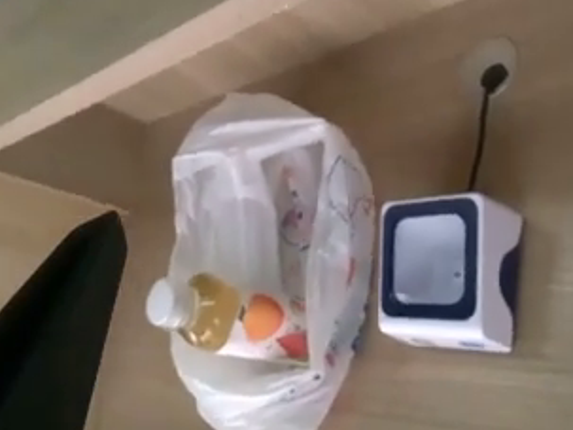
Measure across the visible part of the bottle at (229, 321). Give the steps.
True span ≈ 5.6 cm
Edges: (219, 352), (239, 291)
Span in the image = sqrt((239 - 219)^2 + (352 - 291)^2) = 64 px
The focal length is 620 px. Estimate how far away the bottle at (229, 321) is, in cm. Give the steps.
Depth = focal length * true span / span in the image = 620 * 5.6 / 64 = 54.2 cm
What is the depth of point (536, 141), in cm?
49.0
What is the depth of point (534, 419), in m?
0.430
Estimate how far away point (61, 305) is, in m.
0.096
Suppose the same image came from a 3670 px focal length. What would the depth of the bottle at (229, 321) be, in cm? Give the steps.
Depth = focal length * true span / span in the image = 3670 * 5.6 / 64 = 321.1 cm
